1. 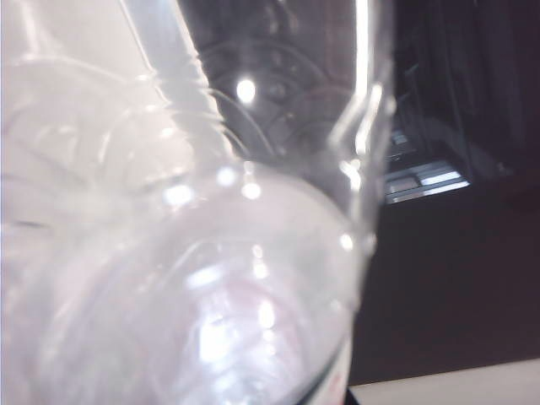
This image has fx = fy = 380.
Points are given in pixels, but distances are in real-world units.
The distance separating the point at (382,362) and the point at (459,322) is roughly 5 inches.
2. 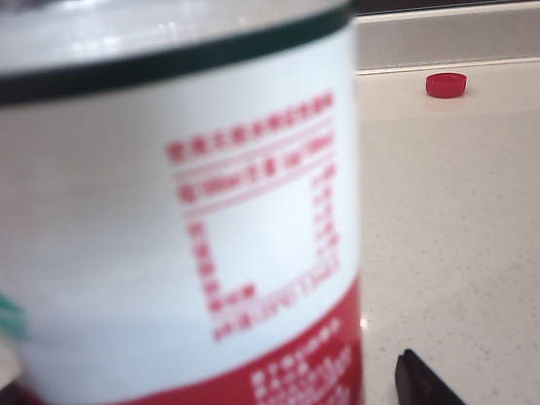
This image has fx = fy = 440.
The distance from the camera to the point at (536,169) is 10 inches.
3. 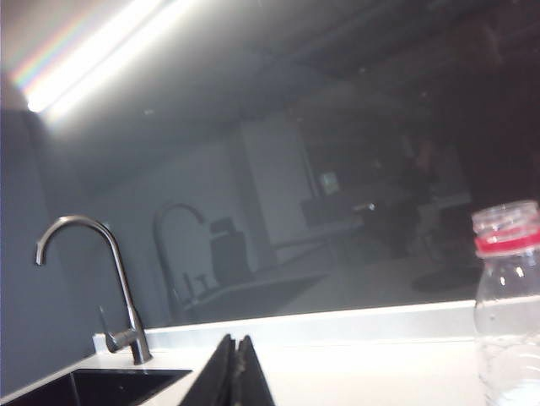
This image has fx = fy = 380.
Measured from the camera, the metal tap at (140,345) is 39 inches away.
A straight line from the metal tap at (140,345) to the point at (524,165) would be 37 inches long.
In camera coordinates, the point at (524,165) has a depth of 21 inches.
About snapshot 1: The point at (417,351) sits 23 inches from the camera.
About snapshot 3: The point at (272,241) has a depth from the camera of 31 inches.
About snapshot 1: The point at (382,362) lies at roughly 24 inches from the camera.
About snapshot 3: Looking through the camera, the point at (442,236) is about 24 inches away.
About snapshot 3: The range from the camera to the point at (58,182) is 47 inches.
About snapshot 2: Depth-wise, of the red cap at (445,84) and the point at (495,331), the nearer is the point at (495,331).
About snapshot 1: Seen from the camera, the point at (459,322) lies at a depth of 24 inches.
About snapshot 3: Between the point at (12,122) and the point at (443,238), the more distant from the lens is the point at (12,122).
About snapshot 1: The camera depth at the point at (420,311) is 24 inches.
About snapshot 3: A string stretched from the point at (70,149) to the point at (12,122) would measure 9 inches.
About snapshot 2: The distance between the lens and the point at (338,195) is 10 inches.
